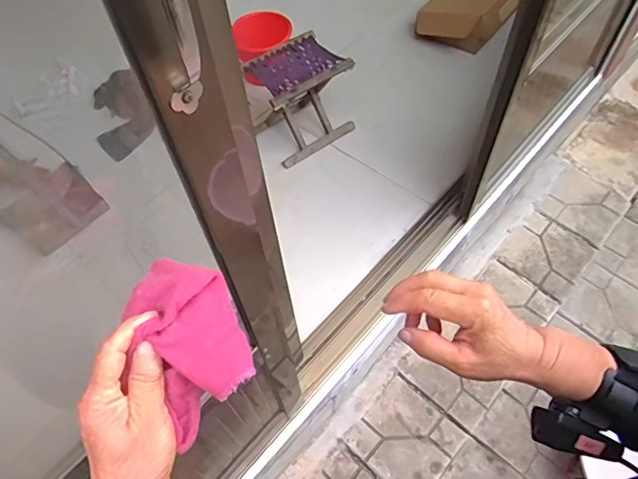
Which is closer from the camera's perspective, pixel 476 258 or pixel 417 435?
pixel 417 435

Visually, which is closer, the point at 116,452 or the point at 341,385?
the point at 116,452

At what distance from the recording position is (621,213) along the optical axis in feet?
5.061

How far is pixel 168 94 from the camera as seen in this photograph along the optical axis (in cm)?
31.8

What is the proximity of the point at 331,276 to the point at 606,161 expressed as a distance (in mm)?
1065

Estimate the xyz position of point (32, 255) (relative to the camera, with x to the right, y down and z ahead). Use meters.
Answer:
(-0.863, 0.047, 1.398)

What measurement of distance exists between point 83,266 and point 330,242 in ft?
2.488

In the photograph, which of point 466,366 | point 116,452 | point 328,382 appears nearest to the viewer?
point 116,452

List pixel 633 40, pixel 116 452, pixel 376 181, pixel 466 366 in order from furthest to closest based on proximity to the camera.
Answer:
pixel 633 40, pixel 376 181, pixel 466 366, pixel 116 452

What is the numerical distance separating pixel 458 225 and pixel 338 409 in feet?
1.945

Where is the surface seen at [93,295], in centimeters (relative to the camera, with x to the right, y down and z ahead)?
(-69.6, 17.3, 144.4)

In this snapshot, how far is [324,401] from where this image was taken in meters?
1.159

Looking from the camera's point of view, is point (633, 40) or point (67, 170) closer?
point (67, 170)

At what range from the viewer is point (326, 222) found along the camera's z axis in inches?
53.94

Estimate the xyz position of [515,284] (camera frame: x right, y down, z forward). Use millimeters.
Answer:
(567, 128, 1416)

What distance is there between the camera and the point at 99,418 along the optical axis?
31.2cm

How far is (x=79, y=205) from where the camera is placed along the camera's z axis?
1.474 meters

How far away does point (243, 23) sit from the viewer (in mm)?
1744

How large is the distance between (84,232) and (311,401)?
85.7cm

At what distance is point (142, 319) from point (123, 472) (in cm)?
10.0

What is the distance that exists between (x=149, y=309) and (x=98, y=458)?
0.335 ft

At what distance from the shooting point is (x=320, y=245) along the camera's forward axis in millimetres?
1347

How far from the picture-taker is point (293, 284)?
1.319 metres
